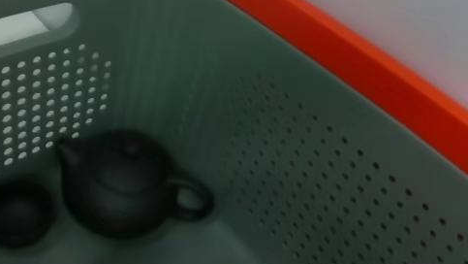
Query: Judging by the image, how wide do you think the black teapot is? No need to be exact.
Result: 83 millimeters
Query: From the camera, how far is the black teapot? No need to be exact.
Result: 388 millimeters
